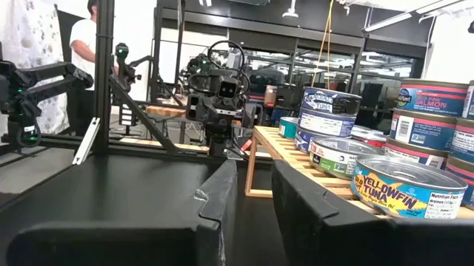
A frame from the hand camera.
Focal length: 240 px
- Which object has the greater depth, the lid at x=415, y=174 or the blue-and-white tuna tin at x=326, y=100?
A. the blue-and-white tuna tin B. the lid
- A.
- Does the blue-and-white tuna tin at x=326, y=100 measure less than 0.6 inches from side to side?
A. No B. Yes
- A.
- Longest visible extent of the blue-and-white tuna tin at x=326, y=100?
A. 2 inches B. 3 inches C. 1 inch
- B.
